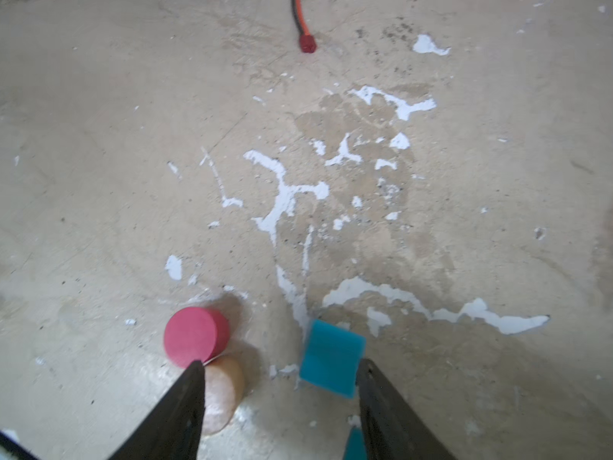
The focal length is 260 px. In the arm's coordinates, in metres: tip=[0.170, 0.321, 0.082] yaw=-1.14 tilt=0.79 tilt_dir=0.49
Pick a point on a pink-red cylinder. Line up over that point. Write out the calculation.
Pink-red cylinder: pixel (195, 336)
Spot straight below the gripper: (283, 353)
Error right in the image ≈ -0.047 m
Error up in the image ≈ 0.011 m
Image right, in the arm's axes = (cos(yaw), sin(yaw)) = (cos(-1.14), sin(-1.14)) = (0.418, -0.909)
Image up, in the arm's axes = (-sin(yaw), cos(yaw)) = (0.909, 0.418)
Move = error right * image right + error up * image up = -0.047 * (0.418, -0.909) + 0.011 * (0.909, 0.418) = (-0.010, 0.047) m
New position = tip + move = (0.170, 0.321) + (-0.010, 0.047) = (0.160, 0.368) m
Distance to move = sqrt((-0.010)^2 + 0.047^2) = 0.048 m
Lined up before moving (within 0.02 m)? 0.048 >= 0.02, so no
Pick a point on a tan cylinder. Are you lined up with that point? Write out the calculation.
Tan cylinder: pixel (223, 392)
Spot straight below the gripper: (283, 353)
Error right in the image ≈ -0.030 m
Error up in the image ≈ -0.015 m
Image right, in the arm's axes = (cos(yaw), sin(yaw)) = (cos(-1.14), sin(-1.14)) = (0.418, -0.909)
Image up, in the arm's axes = (-sin(yaw), cos(yaw)) = (0.909, 0.418)
Move = error right * image right + error up * image up = -0.030 * (0.418, -0.909) + (-0.015) * (0.909, 0.418) = (-0.026, 0.021) m
New position = tip + move = (0.170, 0.321) + (-0.026, 0.021) = (0.144, 0.342) m
Distance to move = sqrt((-0.026)^2 + 0.021^2) = 0.033 m
Lined up (within 0.02 m)? 0.033 >= 0.02, so no
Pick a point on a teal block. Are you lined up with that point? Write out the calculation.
Teal block: pixel (332, 358)
Spot straight below the gripper: (283, 353)
Error right in the image ≈ 0.026 m
Error up in the image ≈ 0.000 m
Image right, in the arm's axes = (cos(yaw), sin(yaw)) = (cos(-1.14), sin(-1.14)) = (0.418, -0.909)
Image up, in the arm's axes = (-sin(yaw), cos(yaw)) = (0.909, 0.418)
Move = error right * image right + error up * image up = 0.026 * (0.418, -0.909) + 0.000 * (0.909, 0.418) = (0.011, -0.024) m
New position = tip + move = (0.170, 0.321) + (0.011, -0.024) = (0.181, 0.297) m
Distance to move = sqrt(0.011^2 + (-0.024)^2) = 0.026 m
Lined up (within 0.02 m)? 0.026 >= 0.02, so no
